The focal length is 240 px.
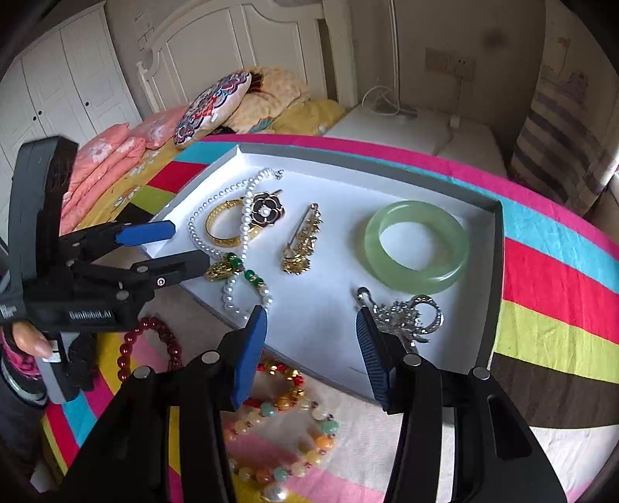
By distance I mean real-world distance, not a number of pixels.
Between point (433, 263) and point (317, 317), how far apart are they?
3.62 inches

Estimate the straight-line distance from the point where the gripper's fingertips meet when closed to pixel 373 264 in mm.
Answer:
60

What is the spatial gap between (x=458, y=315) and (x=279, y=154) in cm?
23.4

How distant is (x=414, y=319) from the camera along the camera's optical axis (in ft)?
0.411

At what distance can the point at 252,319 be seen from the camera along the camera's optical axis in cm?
10.6

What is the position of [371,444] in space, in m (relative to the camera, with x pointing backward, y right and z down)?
(-0.100, 0.034, 0.106)

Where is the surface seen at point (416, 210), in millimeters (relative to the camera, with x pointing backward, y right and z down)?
(-176, 84, -37)

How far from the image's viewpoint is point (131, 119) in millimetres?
1422

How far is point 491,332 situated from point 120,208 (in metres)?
0.958

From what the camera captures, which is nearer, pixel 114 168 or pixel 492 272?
pixel 492 272

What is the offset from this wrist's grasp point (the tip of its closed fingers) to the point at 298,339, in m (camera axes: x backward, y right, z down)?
(-0.015, -0.009, 0.016)

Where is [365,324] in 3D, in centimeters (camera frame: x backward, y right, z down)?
(-10.4, 2.4, 3.1)

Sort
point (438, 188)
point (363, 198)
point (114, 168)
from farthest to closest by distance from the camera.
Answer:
point (114, 168) → point (363, 198) → point (438, 188)

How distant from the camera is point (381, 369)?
7.5 cm

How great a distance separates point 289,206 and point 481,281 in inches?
6.89

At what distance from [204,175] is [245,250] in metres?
0.119

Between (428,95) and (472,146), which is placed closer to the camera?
(472,146)

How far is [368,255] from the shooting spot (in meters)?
0.164

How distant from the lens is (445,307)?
137 millimetres

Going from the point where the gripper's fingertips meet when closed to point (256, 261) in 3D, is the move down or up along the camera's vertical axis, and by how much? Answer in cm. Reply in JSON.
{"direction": "up", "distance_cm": 3.2}

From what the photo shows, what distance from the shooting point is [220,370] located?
0.229 feet

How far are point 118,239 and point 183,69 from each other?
55.99 inches

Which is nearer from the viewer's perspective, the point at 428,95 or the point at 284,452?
the point at 284,452

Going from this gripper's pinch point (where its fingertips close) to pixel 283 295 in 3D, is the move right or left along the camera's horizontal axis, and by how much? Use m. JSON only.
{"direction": "left", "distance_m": 0.021}

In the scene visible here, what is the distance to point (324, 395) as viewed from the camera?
122 millimetres

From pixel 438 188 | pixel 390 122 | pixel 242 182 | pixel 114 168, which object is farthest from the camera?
pixel 114 168

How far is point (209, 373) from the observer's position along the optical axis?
0.066m
